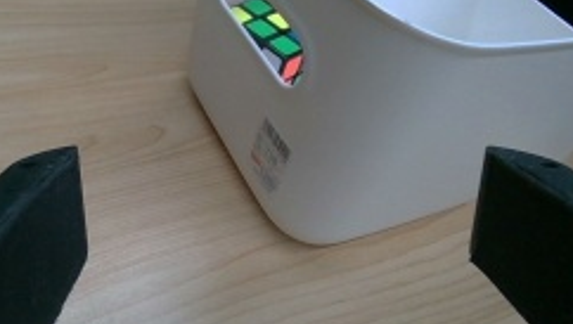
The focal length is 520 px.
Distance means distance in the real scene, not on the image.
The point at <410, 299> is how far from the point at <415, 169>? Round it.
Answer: 3 inches
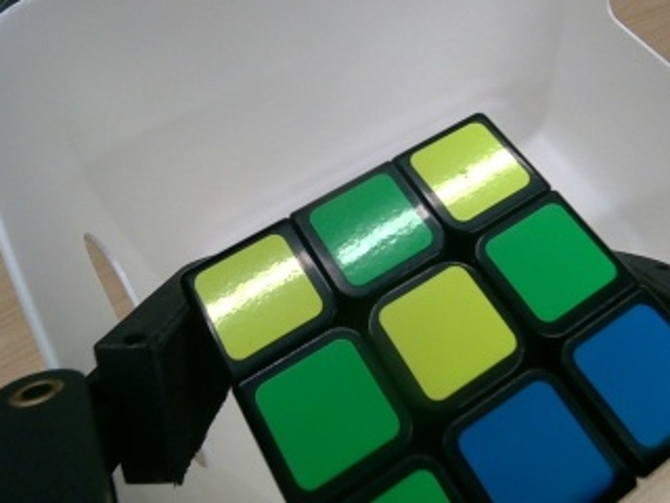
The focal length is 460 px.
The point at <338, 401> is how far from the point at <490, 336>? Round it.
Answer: 1 inch
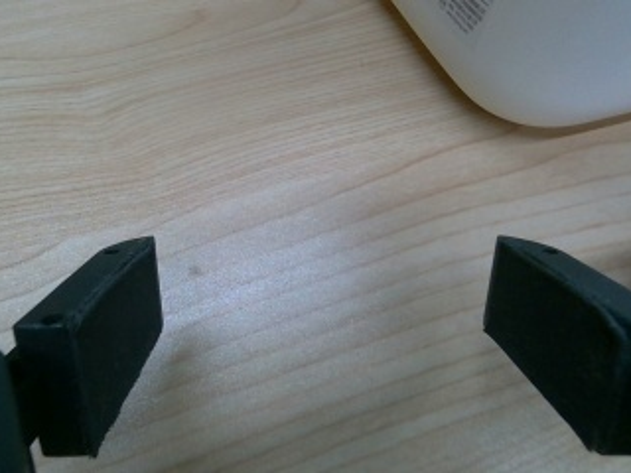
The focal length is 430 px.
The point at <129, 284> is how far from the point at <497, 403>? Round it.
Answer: 4 inches
